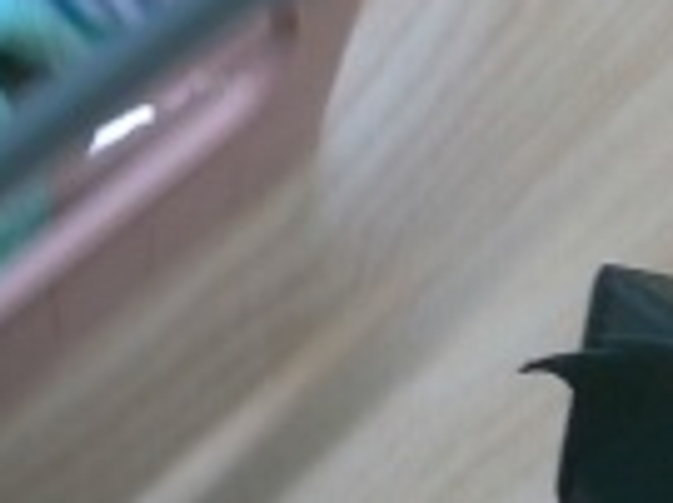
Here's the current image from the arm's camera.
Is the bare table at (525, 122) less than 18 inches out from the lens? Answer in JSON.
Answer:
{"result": true}
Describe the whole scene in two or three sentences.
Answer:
A blurry close-up shows a pale surface with a wood-grain pattern. A pinkish container with blue, green and purple colours inside it sits at the upper left, partly cut off by the frame. A dark, pointed part of what looks like the gripper shows at the lower right.
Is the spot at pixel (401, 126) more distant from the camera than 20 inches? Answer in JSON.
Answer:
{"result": false}
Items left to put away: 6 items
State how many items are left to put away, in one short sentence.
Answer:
There are 6 items left to put away.
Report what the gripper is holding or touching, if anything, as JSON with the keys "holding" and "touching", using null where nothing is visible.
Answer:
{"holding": null, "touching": null}
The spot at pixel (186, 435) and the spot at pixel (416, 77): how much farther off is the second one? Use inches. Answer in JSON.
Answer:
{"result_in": 2}
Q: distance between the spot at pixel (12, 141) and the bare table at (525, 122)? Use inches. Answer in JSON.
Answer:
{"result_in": 6}
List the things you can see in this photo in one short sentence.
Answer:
I can see a pinkish container with colourful contents, a light wood-grain surface, and a black gripper part at the lower right.
